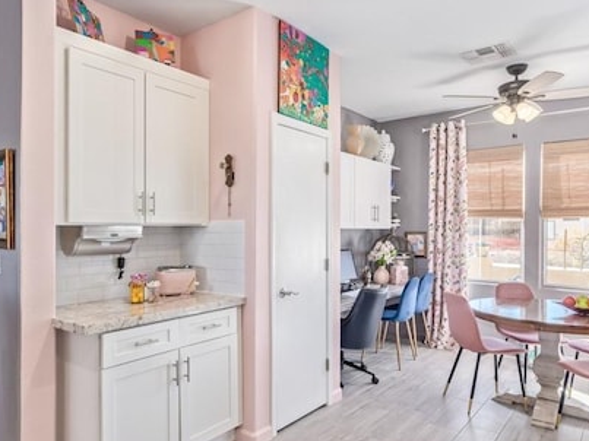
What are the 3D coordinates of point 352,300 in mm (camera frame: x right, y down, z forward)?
(544, 763, 4307)

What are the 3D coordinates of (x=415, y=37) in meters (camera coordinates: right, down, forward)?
(0.87, -1.33, 3.37)

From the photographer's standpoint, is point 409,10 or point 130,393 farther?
point 409,10

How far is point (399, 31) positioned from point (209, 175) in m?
1.69

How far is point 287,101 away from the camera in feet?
10.1

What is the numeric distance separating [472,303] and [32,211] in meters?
3.19

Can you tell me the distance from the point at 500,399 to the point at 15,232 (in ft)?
11.7

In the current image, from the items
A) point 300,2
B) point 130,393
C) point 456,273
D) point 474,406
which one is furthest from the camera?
point 456,273

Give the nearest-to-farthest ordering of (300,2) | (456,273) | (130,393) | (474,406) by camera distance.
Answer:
1. (130,393)
2. (300,2)
3. (474,406)
4. (456,273)

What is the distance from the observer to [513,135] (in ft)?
16.7

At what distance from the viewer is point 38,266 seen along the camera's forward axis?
2021 millimetres

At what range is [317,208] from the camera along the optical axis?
337 centimetres

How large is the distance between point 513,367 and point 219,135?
370 cm

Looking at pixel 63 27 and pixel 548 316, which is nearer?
pixel 63 27

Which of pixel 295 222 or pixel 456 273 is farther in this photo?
pixel 456 273

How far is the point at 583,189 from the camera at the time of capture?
185 inches

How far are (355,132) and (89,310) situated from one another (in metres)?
3.40

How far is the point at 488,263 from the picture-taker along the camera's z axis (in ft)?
17.4

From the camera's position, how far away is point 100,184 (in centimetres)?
234

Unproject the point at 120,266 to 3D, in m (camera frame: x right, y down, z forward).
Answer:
(-1.10, 0.29, 2.74)

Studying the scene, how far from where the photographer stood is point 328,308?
3468 millimetres

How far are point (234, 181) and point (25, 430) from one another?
1.76 meters

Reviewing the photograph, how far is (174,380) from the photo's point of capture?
2342 mm
